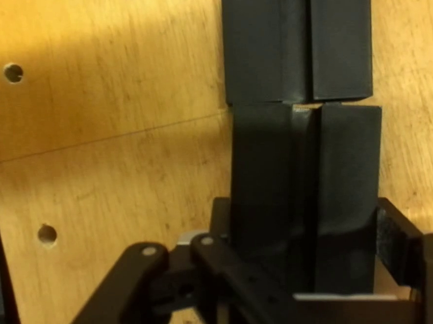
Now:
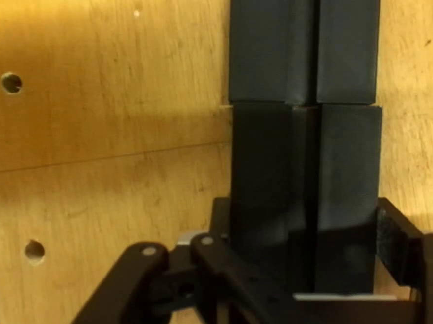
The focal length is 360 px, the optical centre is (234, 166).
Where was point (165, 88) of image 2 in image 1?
[162, 65]
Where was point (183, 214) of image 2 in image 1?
[188, 188]
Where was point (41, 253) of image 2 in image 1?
[54, 236]
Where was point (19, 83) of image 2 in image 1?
[20, 73]
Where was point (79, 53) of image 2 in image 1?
[75, 37]
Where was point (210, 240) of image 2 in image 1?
on the gripper
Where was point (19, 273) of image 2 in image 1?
[34, 258]
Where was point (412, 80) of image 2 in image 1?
[407, 35]
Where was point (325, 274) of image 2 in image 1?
moved
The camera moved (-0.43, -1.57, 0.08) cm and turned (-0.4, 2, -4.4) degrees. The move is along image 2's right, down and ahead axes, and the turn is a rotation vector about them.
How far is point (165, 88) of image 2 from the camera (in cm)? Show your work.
In image 1: (162, 65)
Lens distortion: small
With the camera's turn undone = (162, 65) rotated by (0.4, -2, 4.4) degrees = (157, 56)
Disparity in y = 56 - 88 = -32 px
Pixels from centre = 56 - 166 = -110 px
Depth = (focal length * move down - pixels from centre * move ahead) / disparity = (360 * (-1.57) - (-110) * 0.08) / (-32) = (-565.2 - (-8.8)) / (-32) = -556.4 / (-32) = 17.4 cm
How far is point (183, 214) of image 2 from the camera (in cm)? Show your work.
In image 1: (188, 188)
Lens distortion: small
With the camera's turn undone = (188, 188) rotated by (0.4, -2, 4.4) degrees = (174, 181)
Disparity in y = 181 - 214 = -33 px
Pixels from centre = 181 - 166 = 15 px
Depth = (focal length * move down - pixels from centre * move ahead) / disparity = (360 * (-1.57) - 15 * 0.08) / (-33) = (-565.2 - 1.2) / (-33) = -566.4 / (-33) = 17.2 cm
